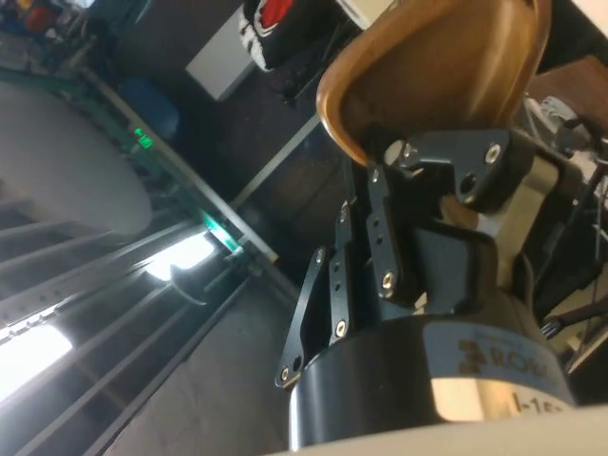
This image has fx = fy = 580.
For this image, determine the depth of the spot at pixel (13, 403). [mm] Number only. 2049
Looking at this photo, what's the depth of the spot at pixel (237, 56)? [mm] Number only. 4406
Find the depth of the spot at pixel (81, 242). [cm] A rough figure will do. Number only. 320
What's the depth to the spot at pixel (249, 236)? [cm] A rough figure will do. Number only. 443
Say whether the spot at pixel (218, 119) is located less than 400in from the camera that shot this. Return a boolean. true
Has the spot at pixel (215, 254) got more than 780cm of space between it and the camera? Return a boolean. false
